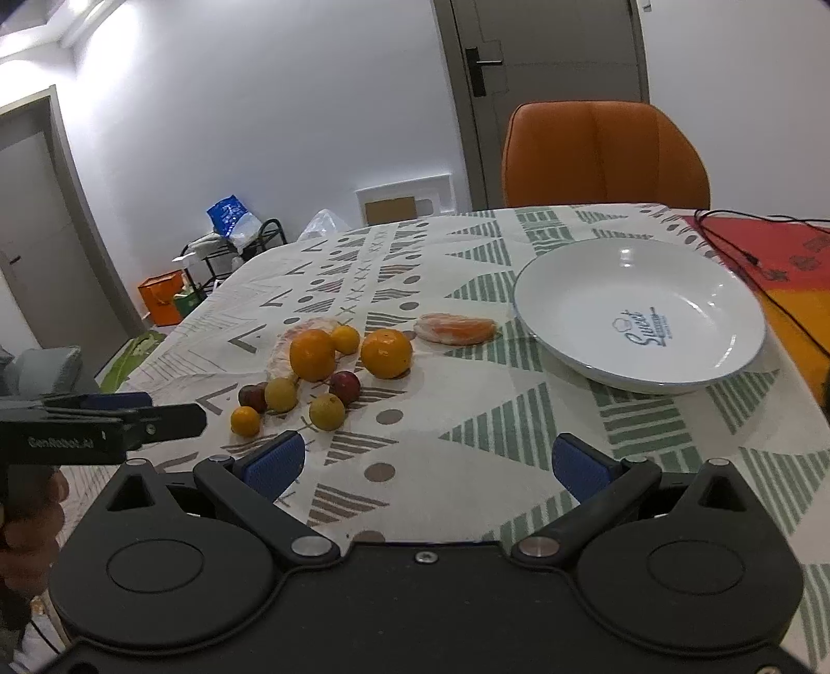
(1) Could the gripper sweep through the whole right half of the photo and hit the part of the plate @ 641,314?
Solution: Yes
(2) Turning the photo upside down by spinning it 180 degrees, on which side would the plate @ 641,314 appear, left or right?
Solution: Left
